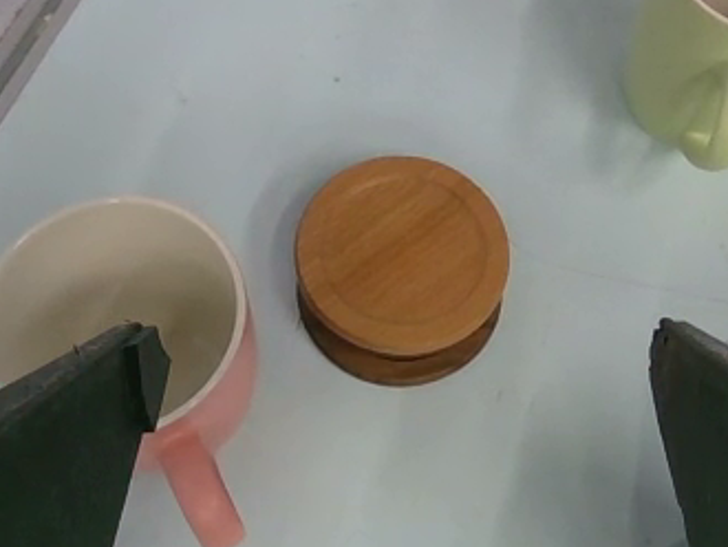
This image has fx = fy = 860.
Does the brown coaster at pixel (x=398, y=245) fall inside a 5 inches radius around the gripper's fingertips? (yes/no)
no

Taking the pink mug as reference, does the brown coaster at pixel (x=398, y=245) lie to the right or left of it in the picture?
right

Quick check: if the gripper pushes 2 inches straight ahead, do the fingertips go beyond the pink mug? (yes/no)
no

